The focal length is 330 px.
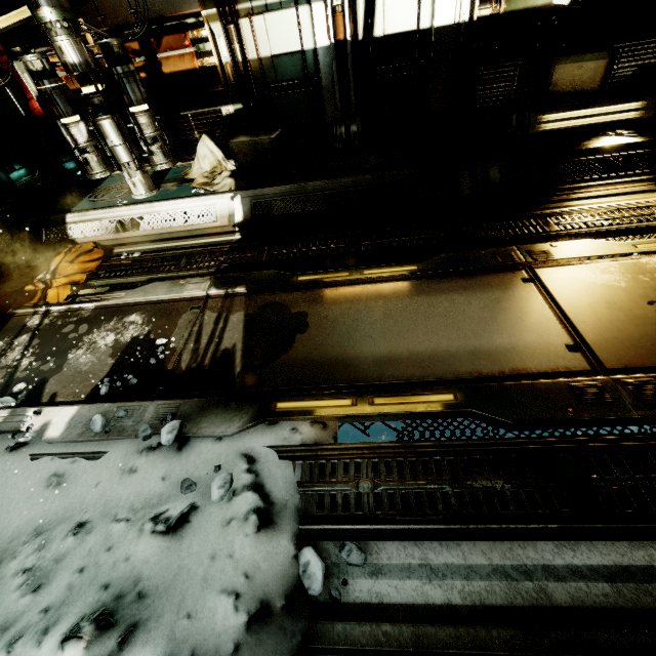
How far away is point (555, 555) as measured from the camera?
1.75 m

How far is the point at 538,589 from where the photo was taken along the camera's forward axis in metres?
1.66

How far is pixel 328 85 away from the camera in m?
5.54

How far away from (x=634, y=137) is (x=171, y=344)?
647 centimetres

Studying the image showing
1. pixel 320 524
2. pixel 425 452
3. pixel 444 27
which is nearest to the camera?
pixel 320 524

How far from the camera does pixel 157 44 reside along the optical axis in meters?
5.30

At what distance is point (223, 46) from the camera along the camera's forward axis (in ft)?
17.1

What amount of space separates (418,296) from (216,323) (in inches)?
84.8

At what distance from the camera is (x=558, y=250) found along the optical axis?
3555 millimetres

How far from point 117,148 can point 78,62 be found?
1.00m

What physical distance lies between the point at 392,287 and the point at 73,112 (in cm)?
516

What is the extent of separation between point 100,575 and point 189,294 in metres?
2.83

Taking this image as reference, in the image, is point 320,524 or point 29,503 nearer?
point 320,524

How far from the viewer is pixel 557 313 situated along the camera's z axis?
2.97 metres

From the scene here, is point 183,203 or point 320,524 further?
point 183,203

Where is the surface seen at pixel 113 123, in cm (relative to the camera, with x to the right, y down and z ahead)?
(-309, -294, 472)

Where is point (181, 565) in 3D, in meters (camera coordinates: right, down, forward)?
(-0.78, 1.26, 1.74)

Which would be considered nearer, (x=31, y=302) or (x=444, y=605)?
(x=444, y=605)

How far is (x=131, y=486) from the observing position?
7.34 feet

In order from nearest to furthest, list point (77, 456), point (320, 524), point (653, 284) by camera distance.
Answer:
point (320, 524), point (77, 456), point (653, 284)

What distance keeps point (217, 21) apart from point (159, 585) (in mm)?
6928

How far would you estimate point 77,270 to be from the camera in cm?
461

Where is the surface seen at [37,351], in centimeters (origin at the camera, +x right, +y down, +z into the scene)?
(-319, 25, 360)
